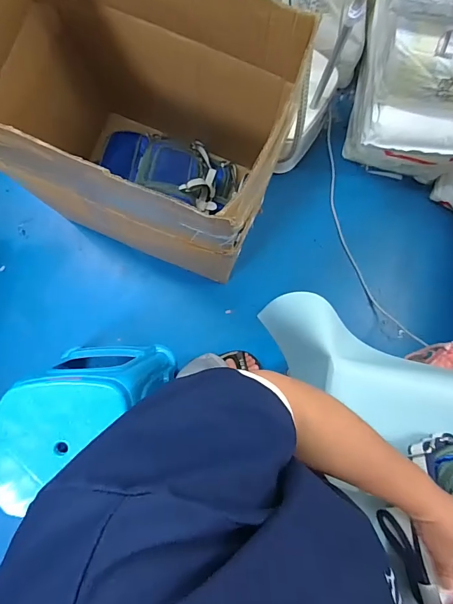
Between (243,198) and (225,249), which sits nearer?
(243,198)

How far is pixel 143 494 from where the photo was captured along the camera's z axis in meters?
0.15

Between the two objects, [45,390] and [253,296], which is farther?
[253,296]

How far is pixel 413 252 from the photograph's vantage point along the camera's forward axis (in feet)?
4.25

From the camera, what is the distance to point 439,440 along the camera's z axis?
1.591 feet

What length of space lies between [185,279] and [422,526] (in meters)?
0.98

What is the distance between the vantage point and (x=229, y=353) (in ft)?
3.90

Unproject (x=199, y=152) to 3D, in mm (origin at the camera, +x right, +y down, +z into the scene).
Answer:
(-79, -451, 1122)

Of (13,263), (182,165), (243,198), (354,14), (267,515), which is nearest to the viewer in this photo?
(267,515)

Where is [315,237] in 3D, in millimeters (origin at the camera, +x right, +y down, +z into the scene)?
(309, -223, 1285)

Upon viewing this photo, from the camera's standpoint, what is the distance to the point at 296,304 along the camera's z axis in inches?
24.05

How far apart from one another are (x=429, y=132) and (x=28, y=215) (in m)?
1.20

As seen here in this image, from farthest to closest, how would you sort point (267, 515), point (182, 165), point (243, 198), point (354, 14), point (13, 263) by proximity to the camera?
point (13, 263)
point (182, 165)
point (354, 14)
point (243, 198)
point (267, 515)

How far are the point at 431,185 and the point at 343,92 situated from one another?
0.43 meters

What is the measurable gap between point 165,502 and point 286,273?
118.3cm

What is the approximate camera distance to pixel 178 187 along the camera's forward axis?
3.380 feet

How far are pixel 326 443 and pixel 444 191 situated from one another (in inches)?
45.88

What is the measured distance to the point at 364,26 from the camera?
110.7 centimetres

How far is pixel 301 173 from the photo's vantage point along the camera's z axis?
1254 millimetres

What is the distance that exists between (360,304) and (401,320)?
0.581 feet

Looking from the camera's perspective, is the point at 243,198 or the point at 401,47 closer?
the point at 243,198

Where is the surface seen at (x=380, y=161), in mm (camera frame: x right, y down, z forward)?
(488, -448, 1179)

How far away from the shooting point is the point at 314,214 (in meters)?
1.27
